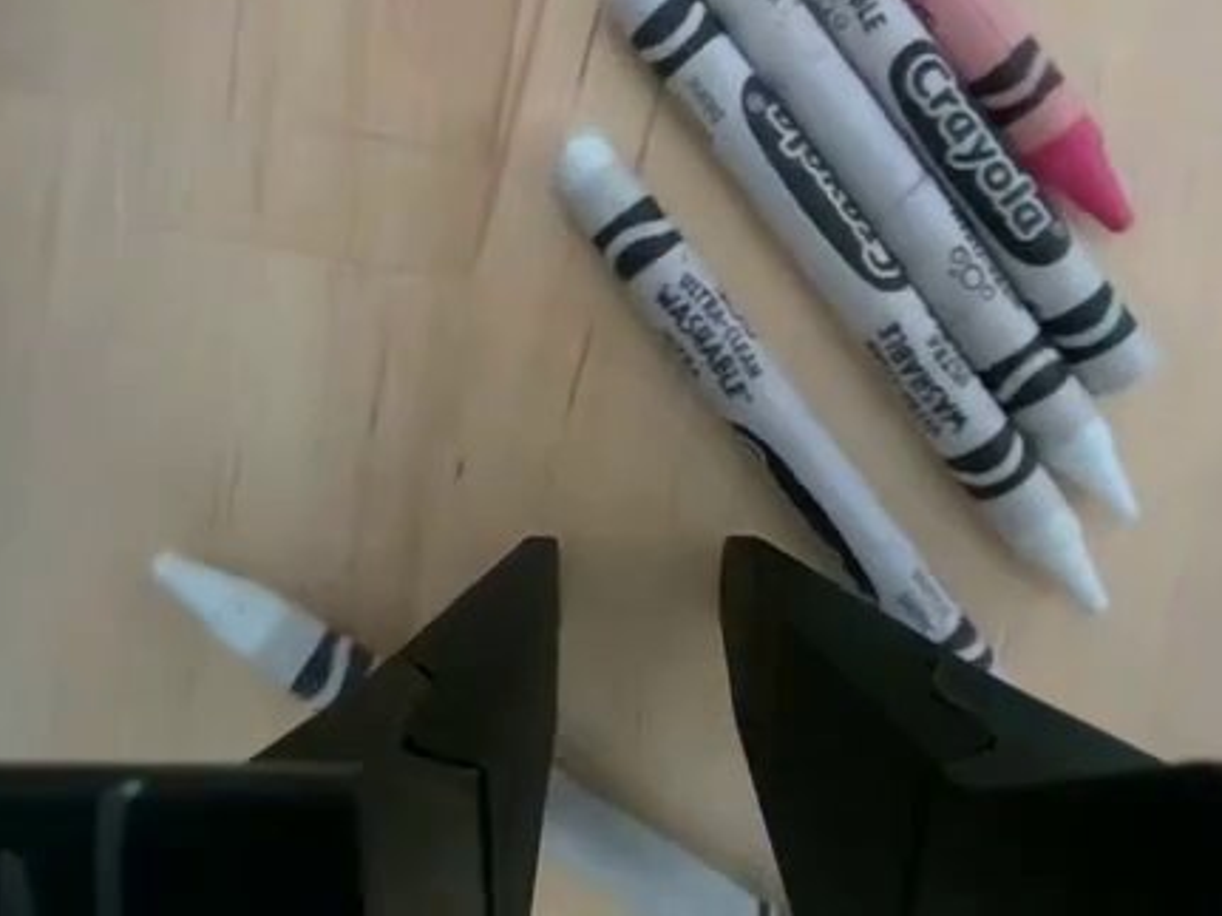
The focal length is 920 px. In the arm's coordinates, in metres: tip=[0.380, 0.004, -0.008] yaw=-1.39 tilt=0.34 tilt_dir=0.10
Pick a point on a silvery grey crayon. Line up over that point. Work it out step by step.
Silvery grey crayon: at (741, 381)
Where the gripper would land: (652, 565)
Gap right in the image ≈ 0.009 m
Gap up in the image ≈ 0.022 m
Image right, in the arm's axes = (cos(yaw), sin(yaw)) = (cos(-1.39), sin(-1.39)) = (0.180, -0.984)
Image up, in the arm's axes = (-sin(yaw), cos(yaw)) = (0.984, 0.180)
Move = gap right · image right + gap up · image up = 0.009 · (0.180, -0.984) + 0.022 · (0.984, 0.180) = (0.023, -0.005) m
Target = tip + move = (0.380, 0.004) + (0.023, -0.005) = (0.403, -0.001) m
Length of the move = √(0.023² + (-0.005)²) = 0.024 m
Lined up to begin with (within 0.02 m)? 0.024 ≥ 0.02, so no
